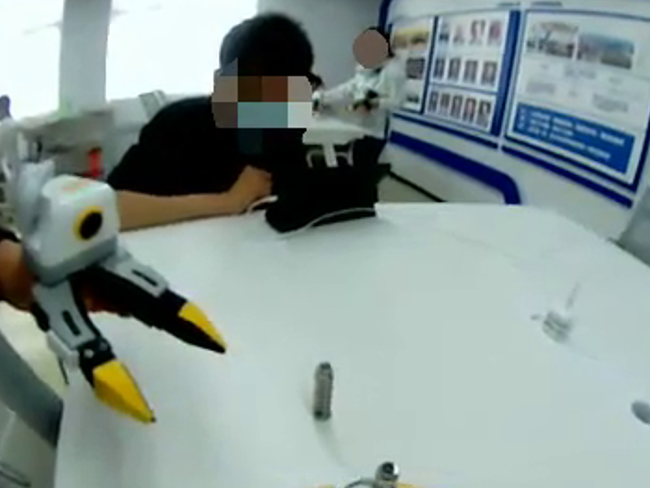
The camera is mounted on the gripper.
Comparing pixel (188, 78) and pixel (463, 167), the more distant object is pixel (188, 78).
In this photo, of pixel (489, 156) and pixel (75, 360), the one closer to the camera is pixel (75, 360).
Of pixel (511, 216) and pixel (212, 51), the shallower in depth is pixel (511, 216).
